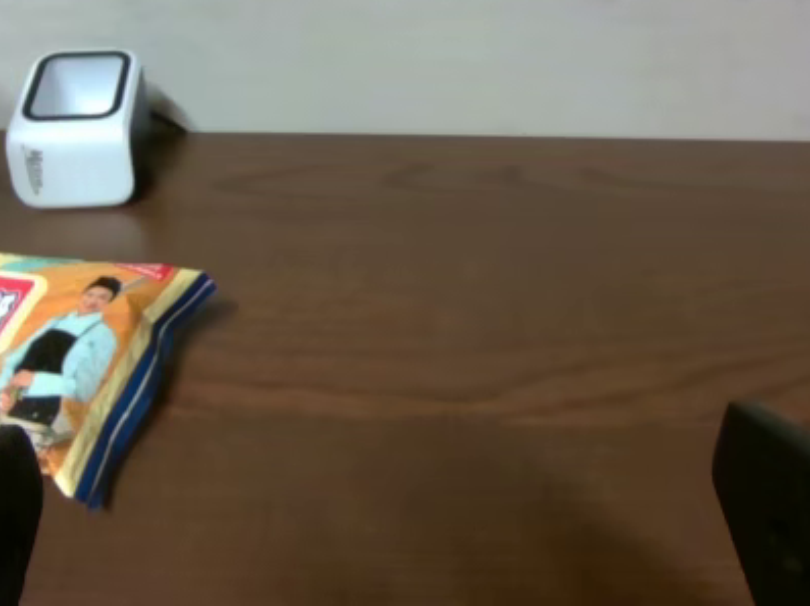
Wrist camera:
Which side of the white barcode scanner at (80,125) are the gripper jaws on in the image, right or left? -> right
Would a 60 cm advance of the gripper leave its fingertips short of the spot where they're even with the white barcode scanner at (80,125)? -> no
